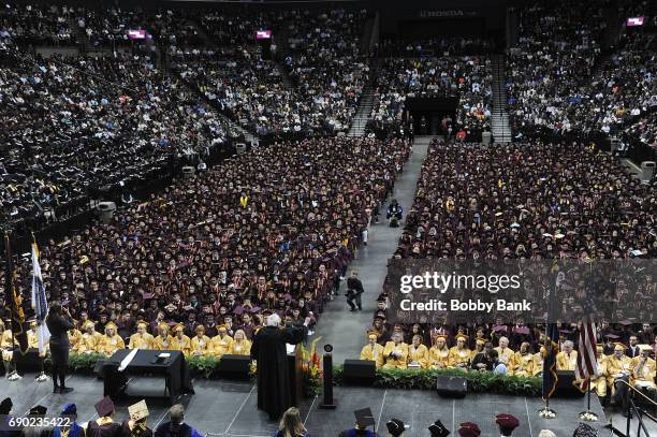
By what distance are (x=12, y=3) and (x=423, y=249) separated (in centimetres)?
4126

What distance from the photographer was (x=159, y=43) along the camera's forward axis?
5506 centimetres

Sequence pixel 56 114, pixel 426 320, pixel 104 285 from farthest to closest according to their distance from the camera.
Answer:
pixel 56 114 > pixel 104 285 > pixel 426 320

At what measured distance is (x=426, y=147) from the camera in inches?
1745

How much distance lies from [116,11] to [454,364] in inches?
1978

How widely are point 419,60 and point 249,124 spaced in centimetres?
1534

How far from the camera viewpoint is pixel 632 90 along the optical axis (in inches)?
1709

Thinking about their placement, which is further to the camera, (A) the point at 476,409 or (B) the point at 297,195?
(B) the point at 297,195

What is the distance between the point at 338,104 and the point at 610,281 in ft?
117

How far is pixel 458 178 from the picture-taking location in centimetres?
3002

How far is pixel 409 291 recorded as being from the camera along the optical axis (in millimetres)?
17562

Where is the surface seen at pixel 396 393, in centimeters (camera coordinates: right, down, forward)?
(114, 292, 1184)

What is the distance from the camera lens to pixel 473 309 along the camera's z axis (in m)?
15.2

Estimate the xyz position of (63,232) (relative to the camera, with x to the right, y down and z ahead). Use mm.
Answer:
(-9778, 516, 26219)

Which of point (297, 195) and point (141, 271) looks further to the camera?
point (297, 195)

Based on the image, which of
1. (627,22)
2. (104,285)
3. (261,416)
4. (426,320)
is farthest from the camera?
(627,22)

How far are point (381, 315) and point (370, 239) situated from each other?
1009cm

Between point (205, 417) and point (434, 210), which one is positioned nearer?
point (205, 417)

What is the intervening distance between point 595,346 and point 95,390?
8.19 meters

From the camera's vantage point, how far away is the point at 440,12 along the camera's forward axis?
59.8 meters

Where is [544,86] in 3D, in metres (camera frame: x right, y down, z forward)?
(14.75, -9.00, 48.38)

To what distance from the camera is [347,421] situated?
10906 mm

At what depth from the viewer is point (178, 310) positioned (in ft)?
56.2
